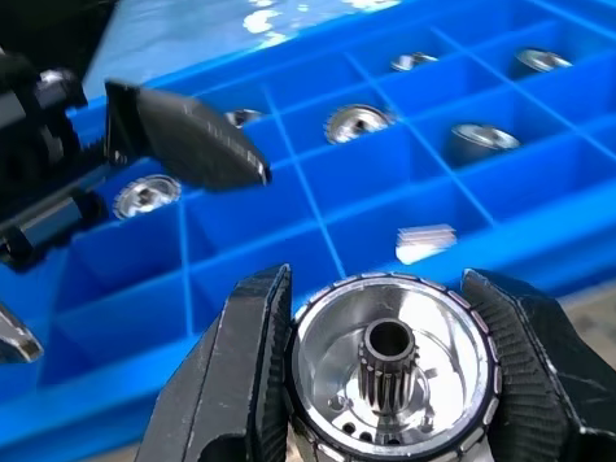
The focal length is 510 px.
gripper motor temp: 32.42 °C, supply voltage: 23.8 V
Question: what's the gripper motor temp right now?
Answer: The gripper motor is at 32.42 °C.

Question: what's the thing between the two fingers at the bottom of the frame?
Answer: It's a round, cup-shaped silver metal part with a hollow splined post in its center.

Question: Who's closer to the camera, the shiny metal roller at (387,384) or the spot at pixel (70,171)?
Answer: shiny metal roller at (387,384)

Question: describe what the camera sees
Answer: A gripper holds a shiny round metal part with a toothed center post in front of a blue divided bin that has more metal parts in some of its compartments.

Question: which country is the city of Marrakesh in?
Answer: Morocco

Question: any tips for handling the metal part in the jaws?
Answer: Grip it evenly by its outer rim and keep the jaws off the toothed post in the middle.

